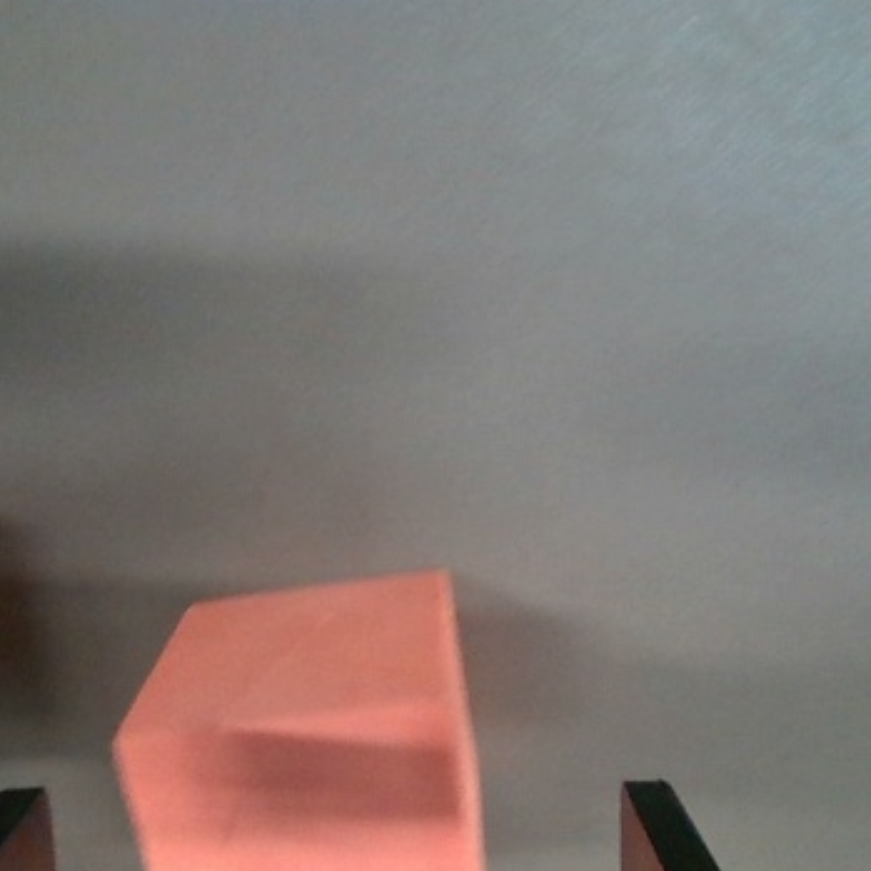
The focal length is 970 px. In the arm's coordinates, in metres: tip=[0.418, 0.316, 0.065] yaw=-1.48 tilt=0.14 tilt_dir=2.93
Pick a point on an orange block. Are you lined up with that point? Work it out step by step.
Orange block: at (310, 802)
Going straight down, the gripper lands at: (341, 779)
Error right in the picture ≈ -0.006 m
Error up in the picture ≈ -0.004 m
Picture right, in the arm's axes = (cos(yaw), sin(yaw)) = (cos(-1.48), sin(-1.48)) = (0.091, -0.996)
Picture up, in the arm's axes = (-sin(yaw), cos(yaw)) = (0.996, 0.091)
Move = error right × picture right + error up × picture up = -0.006 × (0.091, -0.996) + (-0.004) × (0.996, 0.091) = (-0.005, 0.006) m
Goal = tip + move = (0.418, 0.316) + (-0.005, 0.006) = (0.413, 0.322) m
Length of the move = √((-0.005)² + 0.006²) = 0.008 m
Lined up (within 0.02 m)? 0.008 < 0.02, so yes
